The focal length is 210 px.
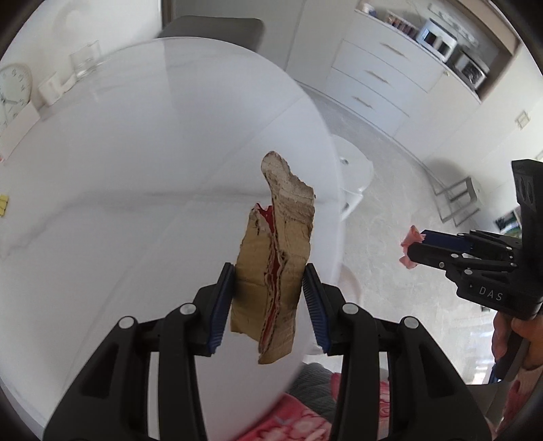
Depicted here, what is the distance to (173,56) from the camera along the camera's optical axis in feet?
1.41

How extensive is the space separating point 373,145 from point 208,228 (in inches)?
68.57

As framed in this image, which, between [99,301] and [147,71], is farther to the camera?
[147,71]

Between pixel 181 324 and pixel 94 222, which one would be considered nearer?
pixel 181 324

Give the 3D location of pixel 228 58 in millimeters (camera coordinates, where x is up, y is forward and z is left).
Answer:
(455, 447, 109)

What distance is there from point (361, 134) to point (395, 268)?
1136 mm

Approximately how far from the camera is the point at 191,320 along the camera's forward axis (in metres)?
0.07

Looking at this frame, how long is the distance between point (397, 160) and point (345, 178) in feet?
3.99

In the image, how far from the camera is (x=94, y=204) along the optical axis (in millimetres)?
240

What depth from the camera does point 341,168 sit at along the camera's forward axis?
770 mm

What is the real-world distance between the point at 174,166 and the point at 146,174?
4.6cm

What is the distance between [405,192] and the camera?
140.2 centimetres

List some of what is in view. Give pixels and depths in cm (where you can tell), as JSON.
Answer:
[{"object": "white drawer cabinet", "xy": [373, 85], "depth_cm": 130.8}, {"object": "clear glass", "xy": [86, 61]}]

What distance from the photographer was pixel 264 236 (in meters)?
0.09

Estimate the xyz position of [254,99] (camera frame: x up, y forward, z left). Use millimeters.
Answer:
(247, 375, 26)

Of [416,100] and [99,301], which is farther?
[416,100]

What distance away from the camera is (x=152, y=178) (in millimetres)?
273

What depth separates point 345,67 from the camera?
1.31 metres
